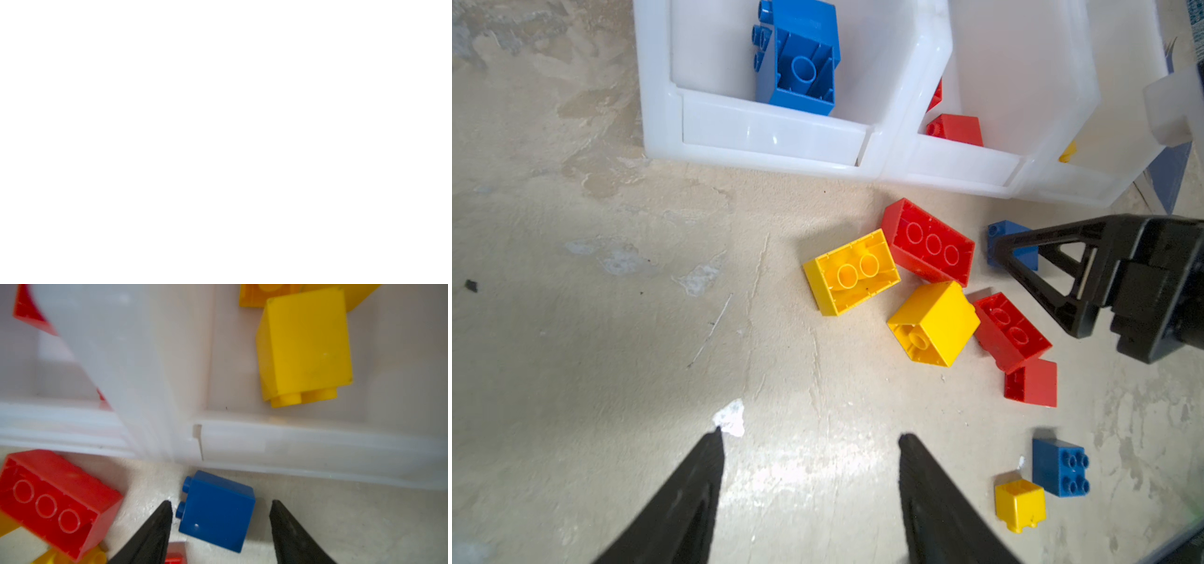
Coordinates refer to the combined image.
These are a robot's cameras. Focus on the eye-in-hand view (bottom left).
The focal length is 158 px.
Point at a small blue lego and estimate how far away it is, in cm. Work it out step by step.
Position in the image: (216, 511)
Edges: (185, 500), (250, 522)
Apparent size = sqrt((250 - 185)^2 + (522 - 500)^2) = 69 px
True size: about 3.9 cm
Distance from the camera = focal length * true size / apparent size = 158 * 3.9 / 69 = 8.9 cm
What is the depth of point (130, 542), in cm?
6.4
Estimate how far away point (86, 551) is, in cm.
9.6
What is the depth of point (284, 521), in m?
0.08
